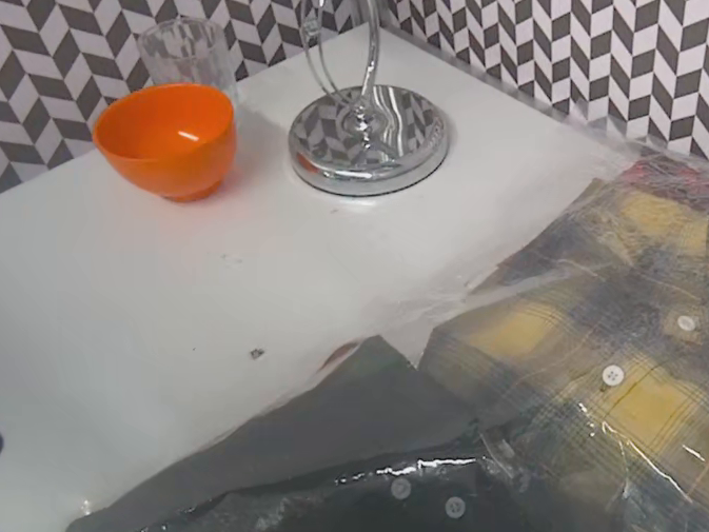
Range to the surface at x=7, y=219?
69.9cm

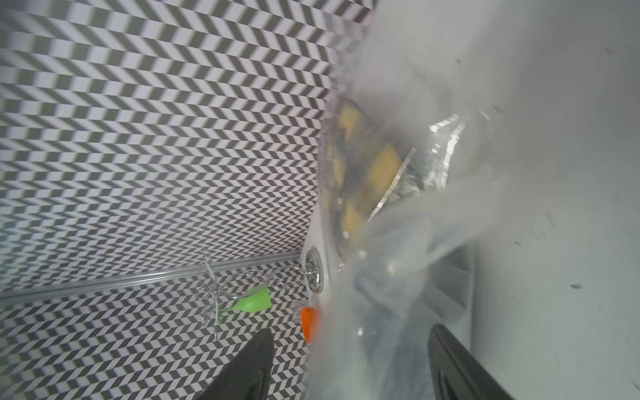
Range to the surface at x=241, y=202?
65.4cm

